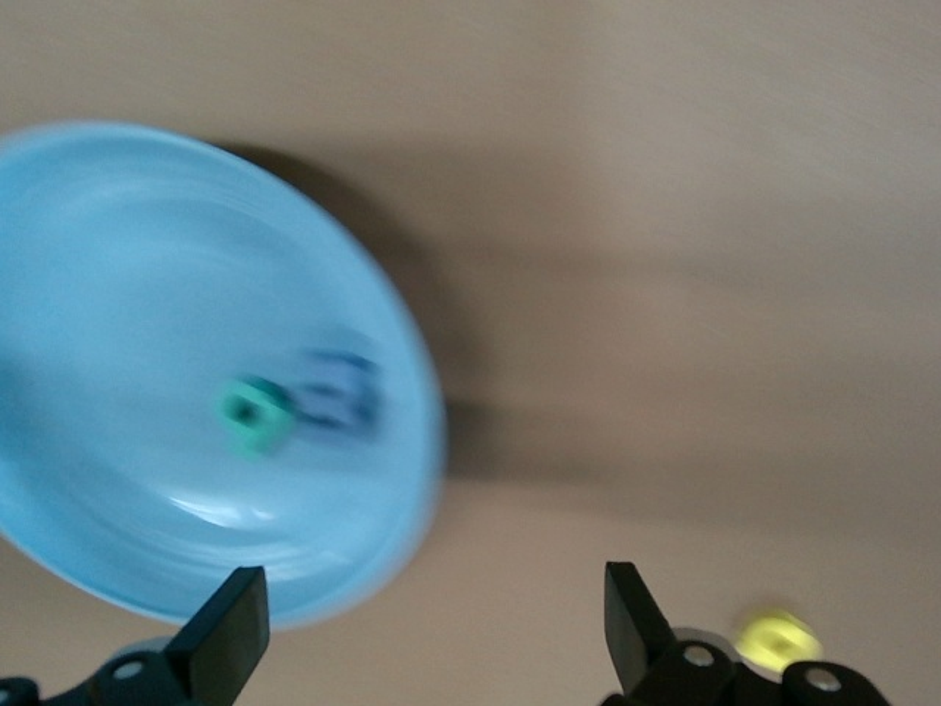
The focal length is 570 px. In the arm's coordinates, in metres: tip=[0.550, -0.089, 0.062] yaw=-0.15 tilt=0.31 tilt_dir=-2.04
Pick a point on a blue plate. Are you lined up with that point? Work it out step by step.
Blue plate: pixel (133, 309)
Going straight down, the gripper lands at: (465, 452)
Gap right in the picture ≈ -0.124 m
Gap up in the picture ≈ 0.059 m
Picture right, in the arm's axes = (cos(yaw), sin(yaw)) = (cos(-0.15), sin(-0.15)) = (0.989, -0.149)
Picture up, in the arm's axes = (-sin(yaw), cos(yaw)) = (0.149, 0.989)
Move = gap right × picture right + gap up × picture up = -0.124 × (0.989, -0.149) + 0.059 × (0.149, 0.989) = (-0.114, 0.077) m
New position = tip + move = (0.550, -0.089) + (-0.114, 0.077) = (0.436, -0.012) m
Length of the move = √((-0.114)² + 0.077²) = 0.138 m
Lined up (within 0.02 m)? 0.138 ≥ 0.02, so no
